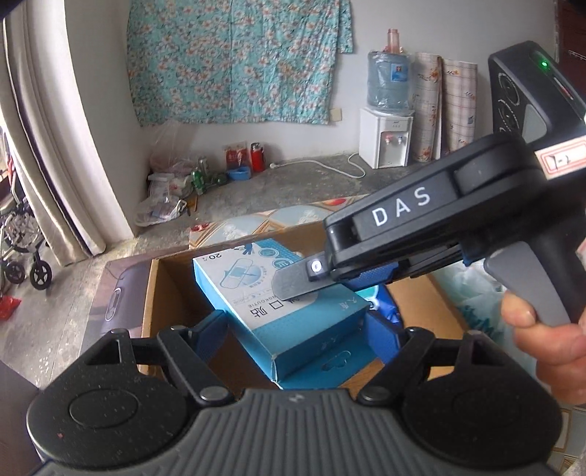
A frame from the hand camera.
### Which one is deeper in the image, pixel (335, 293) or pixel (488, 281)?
That would be pixel (488, 281).

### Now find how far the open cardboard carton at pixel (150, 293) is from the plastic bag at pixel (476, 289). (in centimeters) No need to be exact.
37 cm

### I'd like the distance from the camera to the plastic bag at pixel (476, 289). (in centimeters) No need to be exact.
It's roughly 26 cm from the lens.

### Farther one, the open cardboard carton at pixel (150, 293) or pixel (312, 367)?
Looks like the open cardboard carton at pixel (150, 293).

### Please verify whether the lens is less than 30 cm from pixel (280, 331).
Yes.

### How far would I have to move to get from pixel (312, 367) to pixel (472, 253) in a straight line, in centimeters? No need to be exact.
My estimate is 9 cm.

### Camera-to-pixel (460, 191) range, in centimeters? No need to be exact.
Its depth is about 6 cm.

